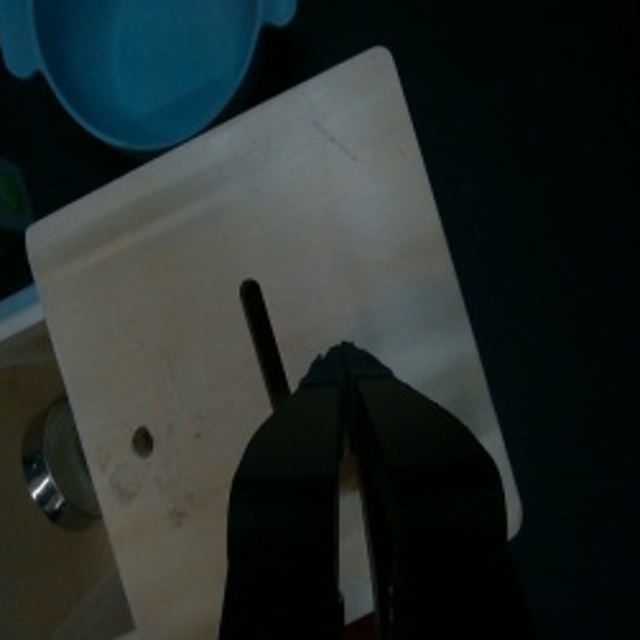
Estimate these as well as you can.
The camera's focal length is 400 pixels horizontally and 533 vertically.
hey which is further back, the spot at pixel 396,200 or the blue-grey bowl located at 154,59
the blue-grey bowl located at 154,59
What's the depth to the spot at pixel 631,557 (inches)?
about 10.3 in
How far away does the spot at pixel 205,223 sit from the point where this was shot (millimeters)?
about 144 mm
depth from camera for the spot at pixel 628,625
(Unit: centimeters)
about 26.0 cm
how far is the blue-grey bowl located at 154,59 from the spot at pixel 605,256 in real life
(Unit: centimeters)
about 31.4 cm
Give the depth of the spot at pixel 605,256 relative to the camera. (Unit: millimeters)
about 262 mm
